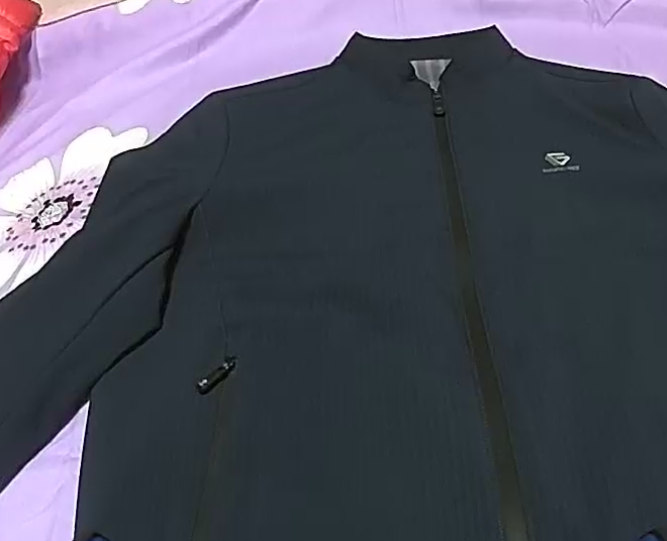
[INFO] further back: pixel (612, 69) or the navy jacket @ (422, 373): pixel (612, 69)
[INFO] closer to viewer pixel (429, 36) vs pixel (417, 479): pixel (417, 479)
[INFO] Euclidean the navy jacket @ (422, 373)–pixel (417, 479): 7 centimetres
[INFO] pixel (329, 209) z-depth: 48 centimetres
[INFO] pixel (317, 492) depth: 33 centimetres
[INFO] pixel (293, 396) z-depth: 38 centimetres
